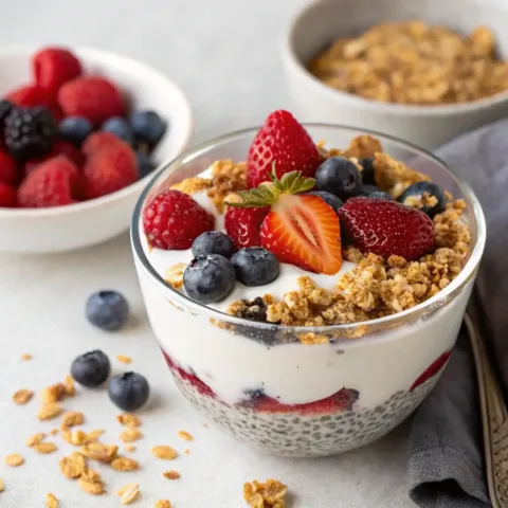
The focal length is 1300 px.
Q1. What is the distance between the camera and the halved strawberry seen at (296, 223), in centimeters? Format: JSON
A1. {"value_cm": 44.4}

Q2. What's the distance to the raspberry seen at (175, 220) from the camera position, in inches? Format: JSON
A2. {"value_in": 17.9}

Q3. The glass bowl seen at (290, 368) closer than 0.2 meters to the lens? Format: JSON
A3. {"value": false}

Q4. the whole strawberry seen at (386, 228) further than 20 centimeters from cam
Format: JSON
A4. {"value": true}

